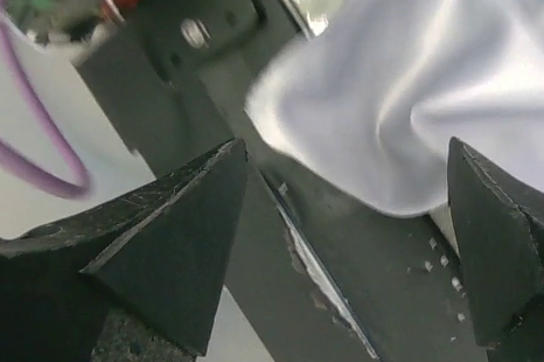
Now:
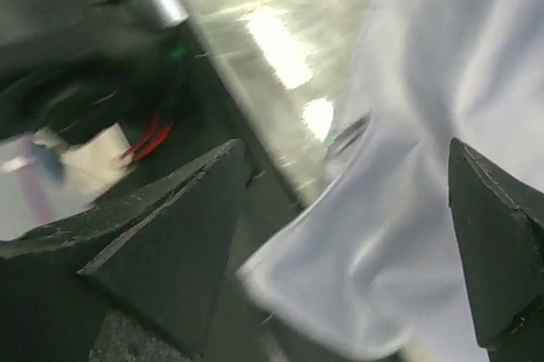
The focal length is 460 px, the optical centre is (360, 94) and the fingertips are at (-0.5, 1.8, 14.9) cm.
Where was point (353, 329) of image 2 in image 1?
[381, 190]
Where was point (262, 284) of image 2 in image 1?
[270, 128]
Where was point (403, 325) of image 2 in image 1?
[442, 181]
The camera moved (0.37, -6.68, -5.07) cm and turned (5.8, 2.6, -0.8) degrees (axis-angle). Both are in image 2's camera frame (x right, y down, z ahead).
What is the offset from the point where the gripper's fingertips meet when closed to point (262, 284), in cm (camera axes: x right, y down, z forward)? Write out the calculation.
Same point in image 1: (270, 128)
Lens distortion: small
Without the rotation = (270, 128) rotated by (-5.8, -2.6, 0.8) degrees = (246, 174)
Disparity in y = 174 − 284 = -110 px
Pixels from centre = 174 − 94 = 80 px
Depth = (focal length × move down − pixels from centre × move ahead) ÷ disparity = (460 × (-6.68) − 80 × (-5.07)) ÷ (-110) = (-3072.8 − (-405.6)) ÷ (-110) = -2667.2 ÷ (-110) = 24.2 cm
Right of the camera = (x − centre x) × depth ÷ focal length = (262 − 360) × 24.2 ÷ 460 = -5.2 cm
Down from the camera = (y − centre y) × depth ÷ focal length = (284 − 94) × 24.2 ÷ 460 = 10.0 cm
From the fingertips = (right, down, depth) − fingertips = (-5.2, 10.0, 24.2) − (-0.5, 1.8, 14.9) = (-4.7, 8.2, 9.3) cm
Would the fingertips close on that exact spot? no
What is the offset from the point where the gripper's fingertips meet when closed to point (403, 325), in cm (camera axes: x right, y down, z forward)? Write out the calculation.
Same point in image 1: (442, 181)
Lens distortion: small
Without the rotation = (442, 181) rotated by (-5.8, -2.6, 0.8) degrees = (421, 231)
Disparity in y = 231 − 325 = -94 px
Pixels from centre = 231 − 94 = 137 px
Depth = (focal length × move down − pixels from centre × move ahead) ÷ disparity = (460 × (-6.68) − 137 × (-5.07)) ÷ (-94) = (-3072.8 − (-694.59)) ÷ (-94) = -2378.21 ÷ (-94) = 25.3 cm
Right of the camera = (x − centre x) × depth ÷ focal length = (403 − 360) × 25.3 ÷ 460 = 2.4 cm
Down from the camera = (y − centre y) × depth ÷ focal length = (325 − 94) × 25.3 ÷ 460 = 12.7 cm
From the fingertips = (right, down, depth) − fingertips = (2.4, 12.7, 25.3) − (-0.5, 1.8, 14.9) = (2.9, 10.9, 10.4) cm
Would the fingertips close on that exact spot? no
